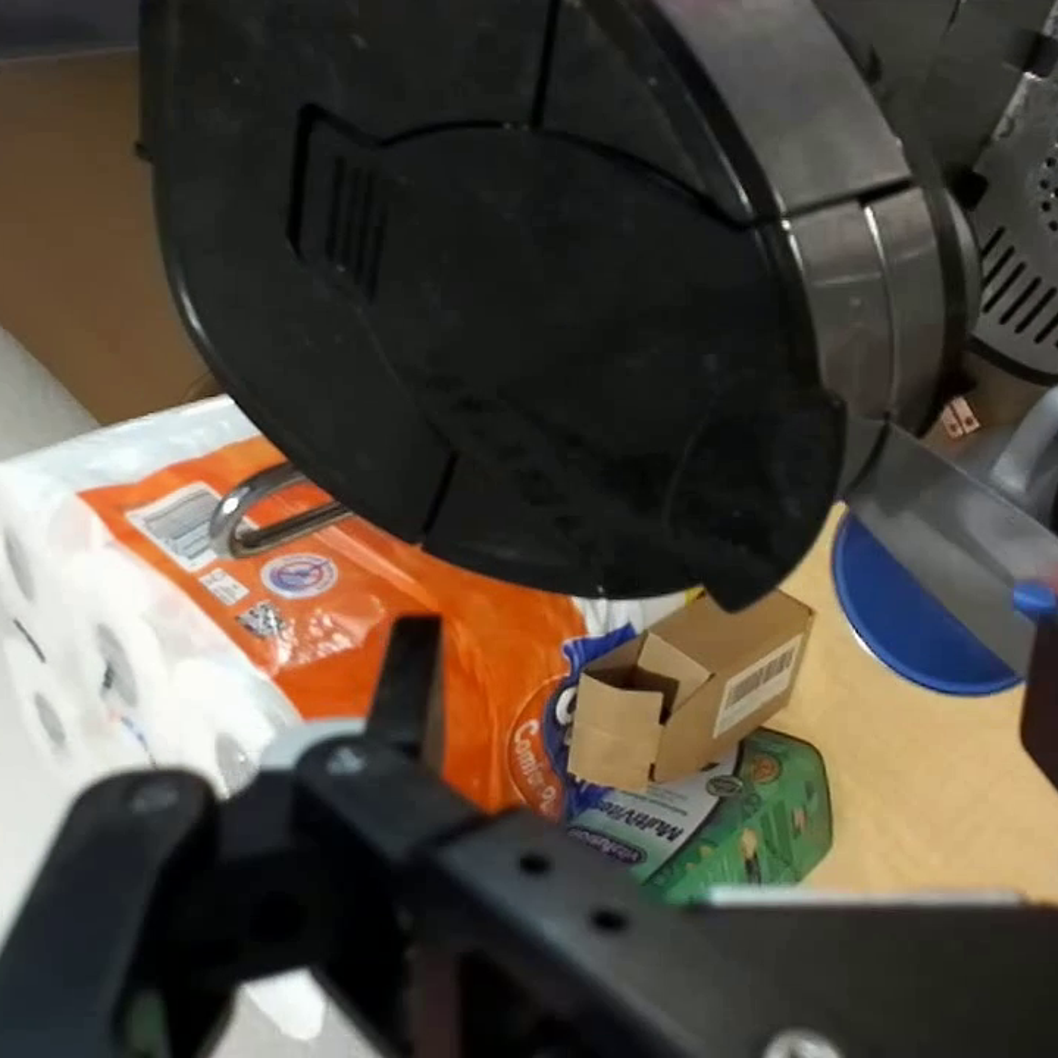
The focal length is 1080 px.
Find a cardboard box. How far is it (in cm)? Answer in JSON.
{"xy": [686, 688], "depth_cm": 53.2}
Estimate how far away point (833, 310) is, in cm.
17.3
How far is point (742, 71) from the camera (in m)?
0.172
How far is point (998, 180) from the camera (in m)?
0.392
